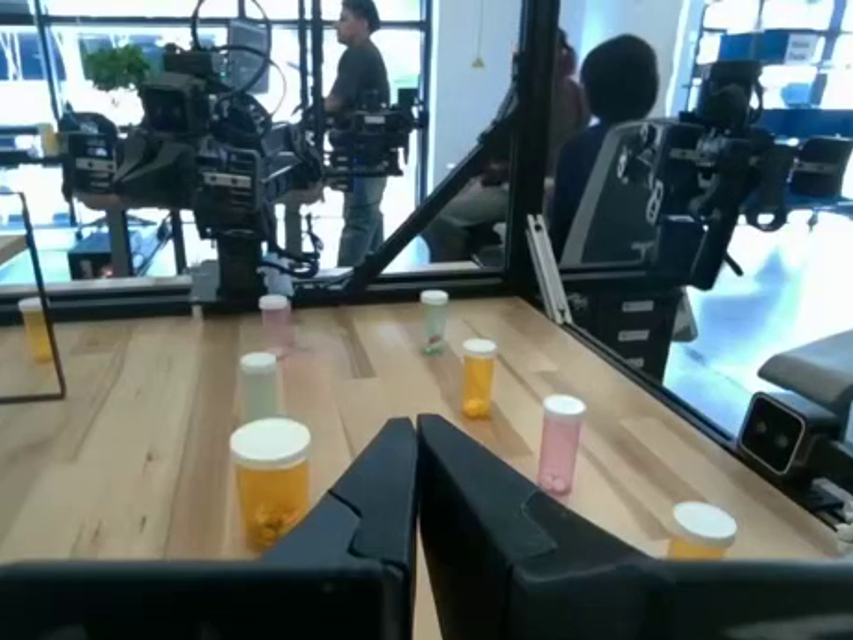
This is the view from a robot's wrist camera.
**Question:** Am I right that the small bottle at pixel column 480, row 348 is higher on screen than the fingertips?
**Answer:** yes

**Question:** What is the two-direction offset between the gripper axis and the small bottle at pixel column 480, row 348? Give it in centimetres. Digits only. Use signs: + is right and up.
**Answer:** [+8.9, -11.7]

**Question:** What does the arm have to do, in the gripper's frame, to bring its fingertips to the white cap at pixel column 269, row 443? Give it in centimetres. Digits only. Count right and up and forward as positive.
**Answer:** [-5.9, -11.2, +19.6]

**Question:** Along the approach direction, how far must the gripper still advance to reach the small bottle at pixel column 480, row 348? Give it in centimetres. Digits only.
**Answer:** 35.6

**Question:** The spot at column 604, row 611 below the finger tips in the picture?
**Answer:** yes

